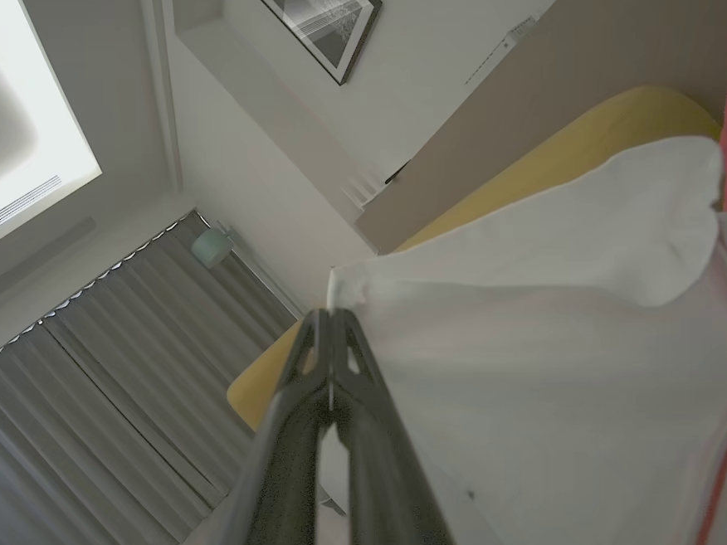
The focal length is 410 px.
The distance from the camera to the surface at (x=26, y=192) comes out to 232 centimetres.
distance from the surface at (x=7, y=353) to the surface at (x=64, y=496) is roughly 114 centimetres
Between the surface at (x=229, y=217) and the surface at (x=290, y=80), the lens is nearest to the surface at (x=290, y=80).
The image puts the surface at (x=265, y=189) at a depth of 231 centimetres.
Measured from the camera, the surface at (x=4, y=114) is 185 centimetres away.
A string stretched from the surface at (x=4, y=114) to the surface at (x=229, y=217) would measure 148 centimetres.
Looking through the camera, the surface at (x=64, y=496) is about 262 centimetres away.
